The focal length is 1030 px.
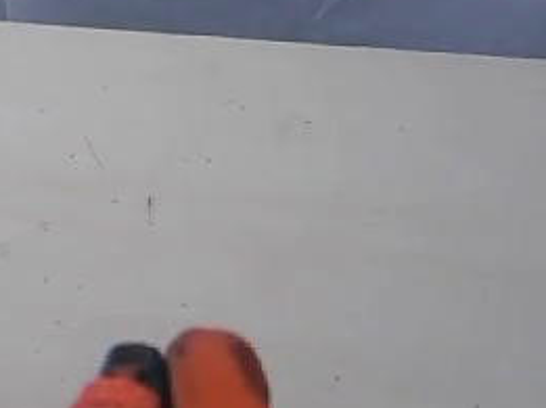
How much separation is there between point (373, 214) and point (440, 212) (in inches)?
1.41

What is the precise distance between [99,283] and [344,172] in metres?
0.159

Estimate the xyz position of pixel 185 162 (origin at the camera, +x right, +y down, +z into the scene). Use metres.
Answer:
(-0.049, -0.023, 0.577)

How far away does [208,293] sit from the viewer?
1.639 ft

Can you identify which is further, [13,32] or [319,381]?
[13,32]

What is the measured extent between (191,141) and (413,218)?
0.435 ft

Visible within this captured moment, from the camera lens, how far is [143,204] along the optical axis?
21.49 inches

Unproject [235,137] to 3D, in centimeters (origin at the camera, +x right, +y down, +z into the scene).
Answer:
(-2.2, -3.9, 59.9)

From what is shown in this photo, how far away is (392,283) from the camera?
0.517 meters

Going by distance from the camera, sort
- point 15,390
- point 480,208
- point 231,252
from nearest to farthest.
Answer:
point 15,390, point 231,252, point 480,208

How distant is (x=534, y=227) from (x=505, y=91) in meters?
0.127

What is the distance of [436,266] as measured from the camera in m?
0.528

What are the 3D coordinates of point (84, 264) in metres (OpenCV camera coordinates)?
(-0.093, 0.030, 0.508)

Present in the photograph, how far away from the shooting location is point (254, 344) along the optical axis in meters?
0.479

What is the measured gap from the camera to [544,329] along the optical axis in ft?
1.649

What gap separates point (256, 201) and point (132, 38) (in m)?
0.181

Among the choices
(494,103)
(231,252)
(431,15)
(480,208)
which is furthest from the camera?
(431,15)

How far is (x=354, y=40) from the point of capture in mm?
800

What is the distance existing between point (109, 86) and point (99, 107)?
0.077ft

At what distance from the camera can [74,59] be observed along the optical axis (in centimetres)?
64.8

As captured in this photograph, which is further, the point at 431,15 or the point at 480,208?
the point at 431,15

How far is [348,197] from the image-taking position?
564 millimetres

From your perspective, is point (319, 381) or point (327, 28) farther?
point (327, 28)
